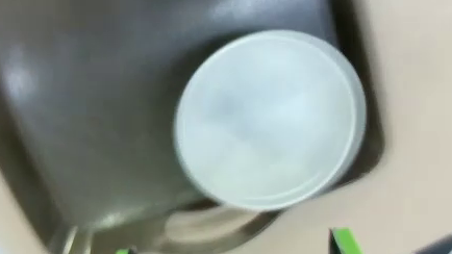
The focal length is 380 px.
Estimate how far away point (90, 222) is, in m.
0.301
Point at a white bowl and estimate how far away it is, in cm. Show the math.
Location: (269, 128)
Endpoints: (179, 157), (359, 82)
Apparent span = √((359 − 179)² + (157 − 82)²) = 195 px
Real span ≈ 15.5 cm
Distance = focal length × real span ÷ apparent span = 380 × 15.5 ÷ 195 = 30.2 cm
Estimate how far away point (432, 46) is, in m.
0.296
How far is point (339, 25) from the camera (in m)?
0.278
